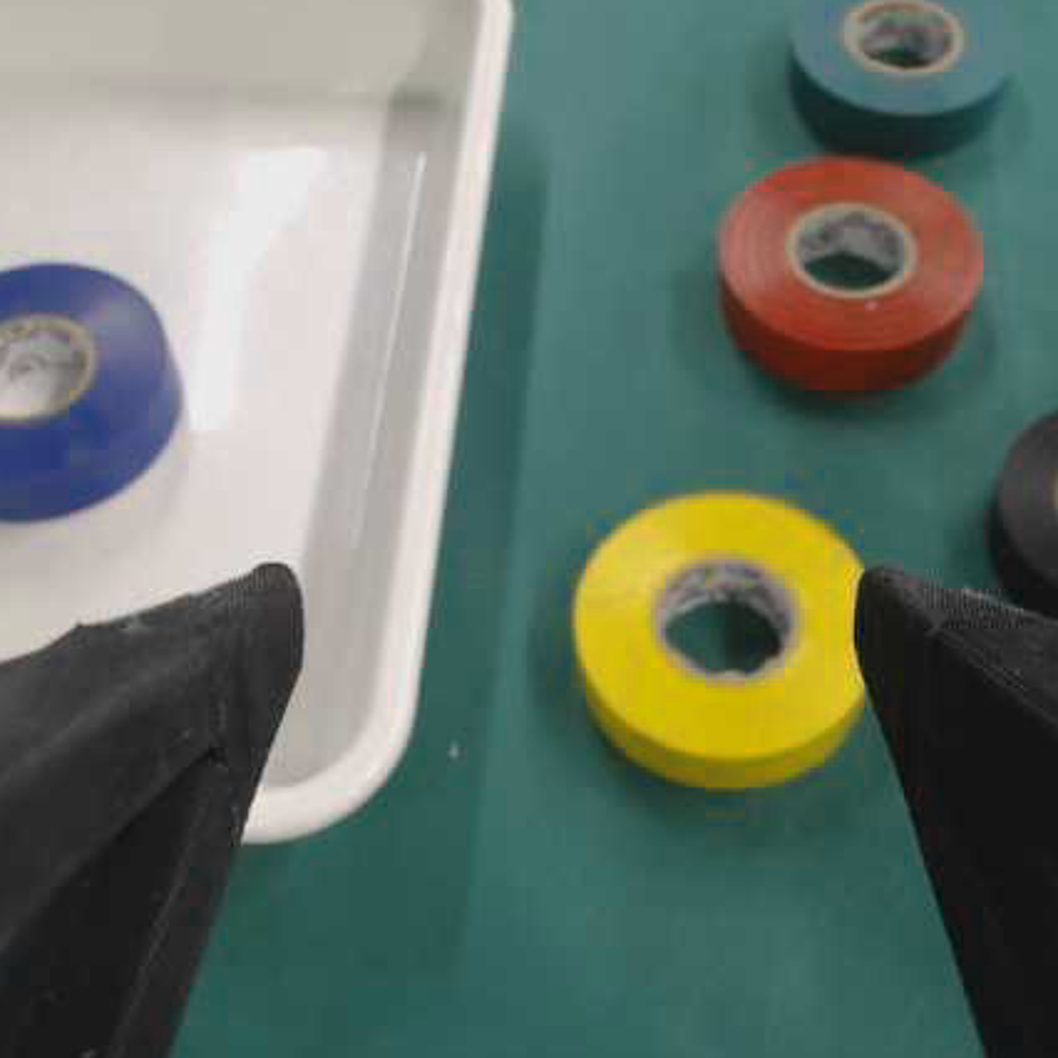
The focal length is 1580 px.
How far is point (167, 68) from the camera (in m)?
0.516
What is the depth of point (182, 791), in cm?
14.0
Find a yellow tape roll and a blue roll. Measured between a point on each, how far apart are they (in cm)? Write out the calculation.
Yellow tape roll: at (704, 728), depth ≈ 37.1 cm
Blue roll: at (31, 388), depth ≈ 44.1 cm
Gap across the image ≈ 20.1 cm
Depth gap = 44.1 − 37.1 = 7.0 cm
Straight-line distance = √(gap across the image² + depth gap²) = √(20.1² + 7.0²) = 21.3 cm
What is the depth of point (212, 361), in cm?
45.7
